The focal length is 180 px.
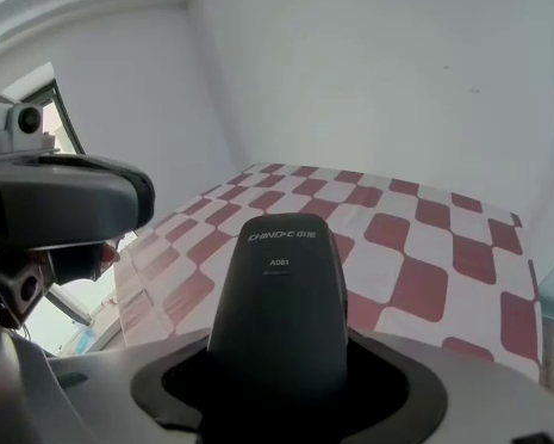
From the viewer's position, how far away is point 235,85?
3.695 feet

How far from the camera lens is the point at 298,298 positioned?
0.08 meters

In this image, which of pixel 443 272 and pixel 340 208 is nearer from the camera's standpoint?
pixel 443 272

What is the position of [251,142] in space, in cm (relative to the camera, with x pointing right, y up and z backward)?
(-19.8, 62.9, -137.3)

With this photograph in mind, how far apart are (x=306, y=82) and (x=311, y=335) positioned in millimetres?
1146

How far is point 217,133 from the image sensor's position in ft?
4.73

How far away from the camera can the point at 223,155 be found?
154.4 cm

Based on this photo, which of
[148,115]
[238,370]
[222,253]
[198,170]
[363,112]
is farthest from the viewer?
[198,170]

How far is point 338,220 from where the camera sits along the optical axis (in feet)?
1.03

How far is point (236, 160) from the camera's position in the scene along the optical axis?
1608mm

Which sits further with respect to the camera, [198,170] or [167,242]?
[198,170]

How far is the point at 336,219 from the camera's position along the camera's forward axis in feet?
1.04

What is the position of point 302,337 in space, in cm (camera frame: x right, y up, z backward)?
(1.0, -4.7, -6.5)

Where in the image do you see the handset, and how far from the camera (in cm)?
[279, 289], 8.1 cm

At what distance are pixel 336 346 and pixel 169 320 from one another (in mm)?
255

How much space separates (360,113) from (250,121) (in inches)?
30.87

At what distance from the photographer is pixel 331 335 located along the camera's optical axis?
0.217ft

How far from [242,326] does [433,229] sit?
1.059 ft
